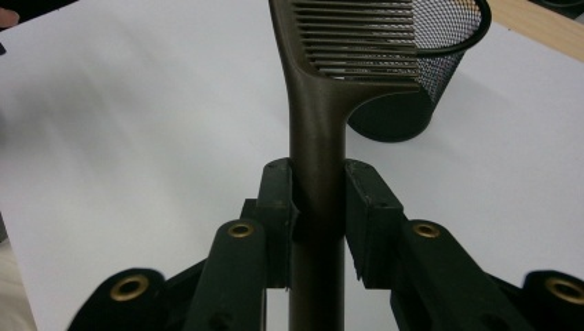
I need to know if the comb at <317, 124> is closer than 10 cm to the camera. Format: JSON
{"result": true}
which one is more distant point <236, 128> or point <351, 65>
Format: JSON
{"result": "point <236, 128>"}
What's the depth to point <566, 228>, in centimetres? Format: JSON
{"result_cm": 21.1}
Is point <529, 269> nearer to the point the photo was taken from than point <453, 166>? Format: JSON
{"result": true}
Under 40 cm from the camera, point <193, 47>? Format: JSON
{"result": true}
